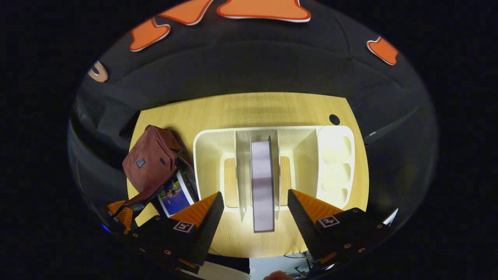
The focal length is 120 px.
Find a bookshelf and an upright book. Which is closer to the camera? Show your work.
Bookshelf: pixel (206, 144), depth ≈ 27.2 cm
Upright book: pixel (262, 183), depth ≈ 15.5 cm
Compare the depths: 15.5 < 27.2
Closer to the camera: upright book
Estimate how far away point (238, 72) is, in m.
0.292
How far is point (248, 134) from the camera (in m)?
0.241
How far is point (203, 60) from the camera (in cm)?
22.2
